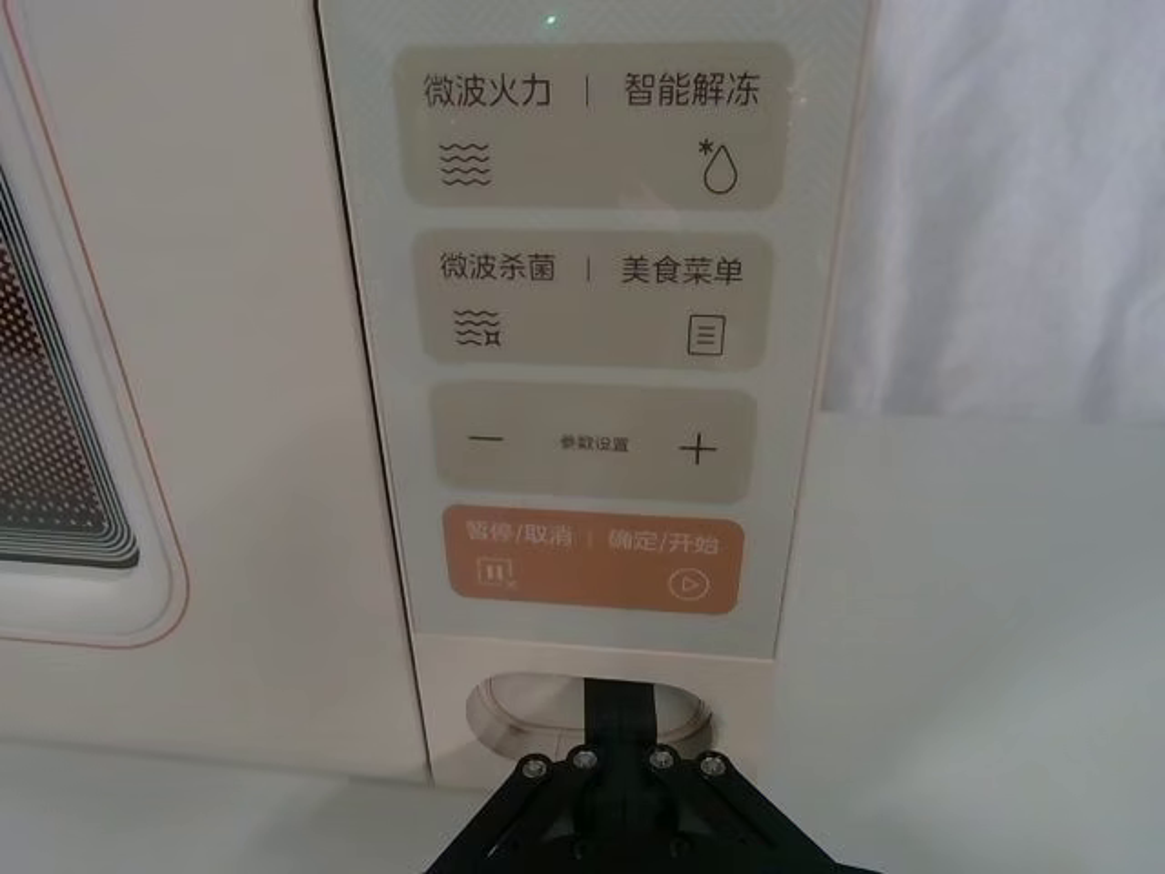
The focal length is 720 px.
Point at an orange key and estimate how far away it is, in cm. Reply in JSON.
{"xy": [594, 559], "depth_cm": 14.2}
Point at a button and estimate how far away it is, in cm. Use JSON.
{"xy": [530, 707], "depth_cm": 16.5}
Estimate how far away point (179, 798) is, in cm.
19.1
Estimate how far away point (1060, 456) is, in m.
0.362
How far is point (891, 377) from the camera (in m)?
0.478
